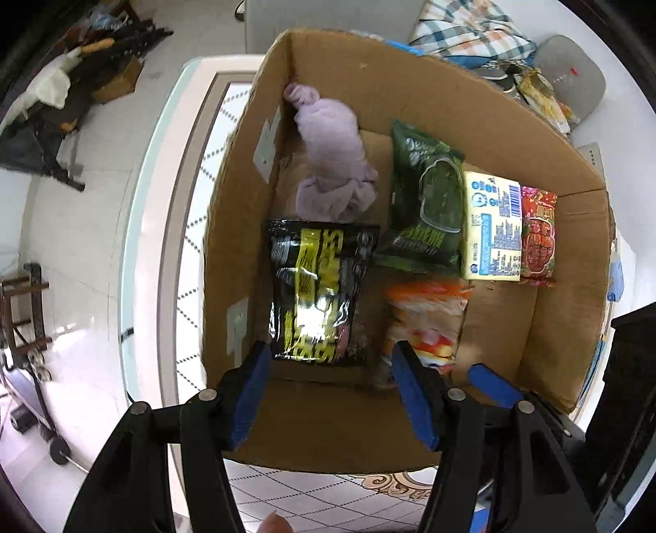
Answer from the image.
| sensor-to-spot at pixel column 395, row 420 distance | 16.0 cm |
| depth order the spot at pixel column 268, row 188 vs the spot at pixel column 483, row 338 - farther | The spot at pixel column 483, row 338 |
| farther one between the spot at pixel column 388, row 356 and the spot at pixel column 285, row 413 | The spot at pixel column 388, row 356 |
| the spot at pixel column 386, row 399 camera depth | 19.1 cm |
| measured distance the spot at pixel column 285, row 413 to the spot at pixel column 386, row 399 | 8.6 cm |
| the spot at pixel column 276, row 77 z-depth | 11.0 cm |
